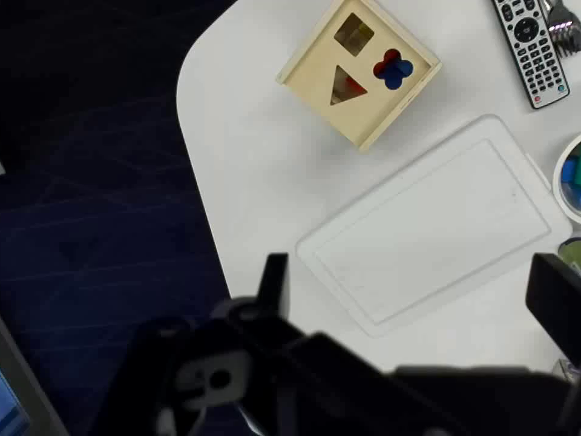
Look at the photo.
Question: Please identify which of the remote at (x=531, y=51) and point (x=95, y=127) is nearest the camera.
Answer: The remote at (x=531, y=51) is closer to the camera.

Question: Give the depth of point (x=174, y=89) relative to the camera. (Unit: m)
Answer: 1.534 metres, roughly.

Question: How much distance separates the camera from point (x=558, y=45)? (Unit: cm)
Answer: It's about 55.7 centimetres away.

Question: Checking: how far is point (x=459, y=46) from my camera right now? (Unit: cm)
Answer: Close to 59.4 centimetres.

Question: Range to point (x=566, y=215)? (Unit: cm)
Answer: Estimated at 53.9 centimetres.

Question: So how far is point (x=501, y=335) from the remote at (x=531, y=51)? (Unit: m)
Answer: About 0.471 metres apart.

